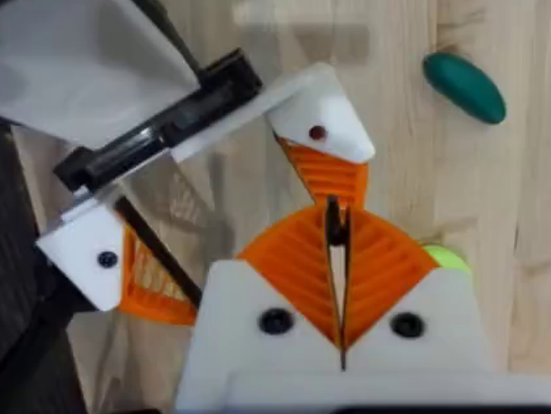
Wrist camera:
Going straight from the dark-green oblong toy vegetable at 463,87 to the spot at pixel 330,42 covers 120 mm.
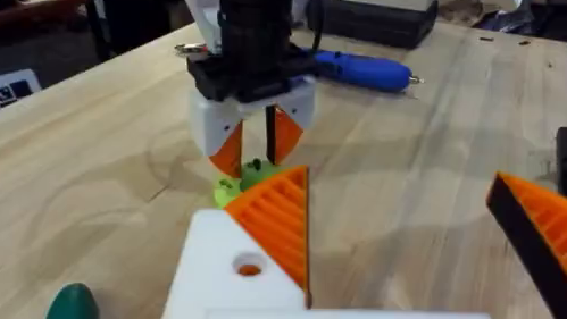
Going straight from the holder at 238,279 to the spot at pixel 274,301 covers 11 mm.
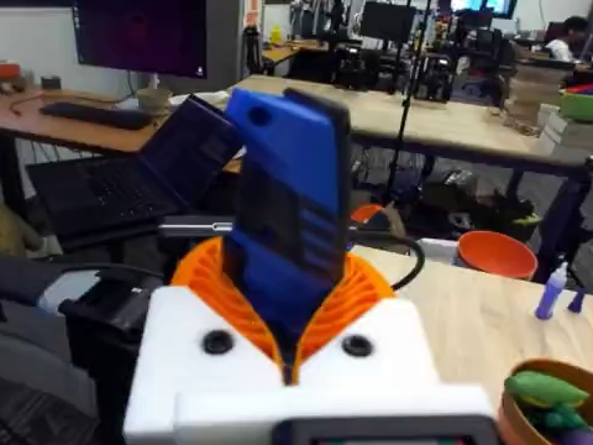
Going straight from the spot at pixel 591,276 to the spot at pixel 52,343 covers 2778 mm.
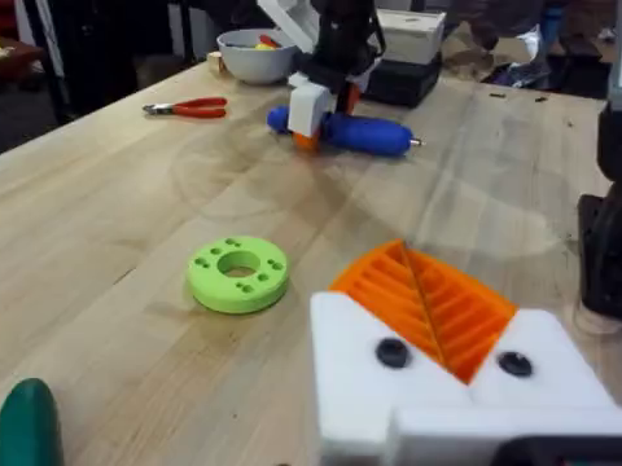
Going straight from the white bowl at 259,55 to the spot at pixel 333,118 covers 248 mm.
